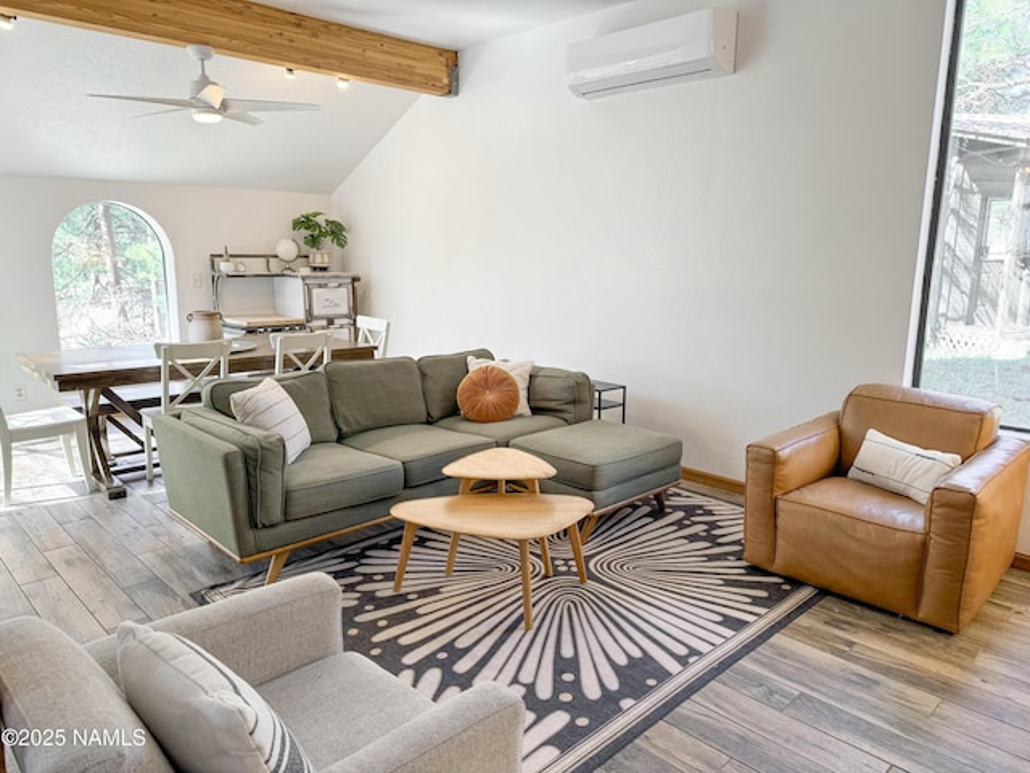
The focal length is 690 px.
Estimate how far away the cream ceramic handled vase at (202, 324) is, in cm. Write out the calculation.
Opposite edges: (187, 328), (222, 328)
Actual size: about 23.6 cm
Size in pixels = 222 - 187 = 35 px
Distance from the camera = focal length * actual size / size in pixels = 690 * 23.6 / 35 = 465.3 cm
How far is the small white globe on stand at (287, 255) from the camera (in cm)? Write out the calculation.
Opposite edges: (287, 238), (287, 271)
Actual size: about 32.8 cm
Size in pixels = 271 - 238 = 33 px
Distance from the camera = focal length * actual size / size in pixels = 690 * 32.8 / 33 = 685.8 cm
